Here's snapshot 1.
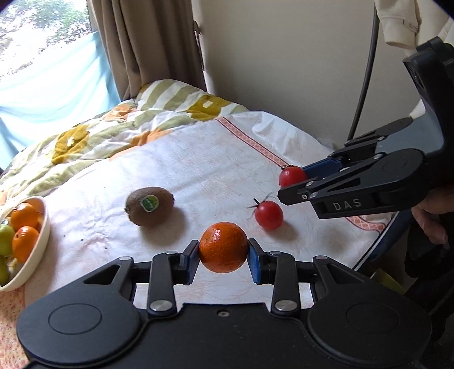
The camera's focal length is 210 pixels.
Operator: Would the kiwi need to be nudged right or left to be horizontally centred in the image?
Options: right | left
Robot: right
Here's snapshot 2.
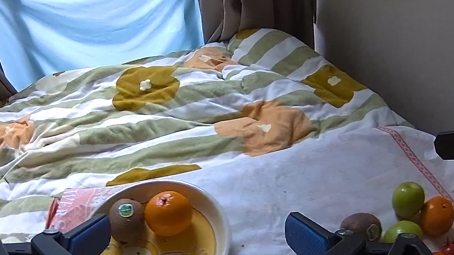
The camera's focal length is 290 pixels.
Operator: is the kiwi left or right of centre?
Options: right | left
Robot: right
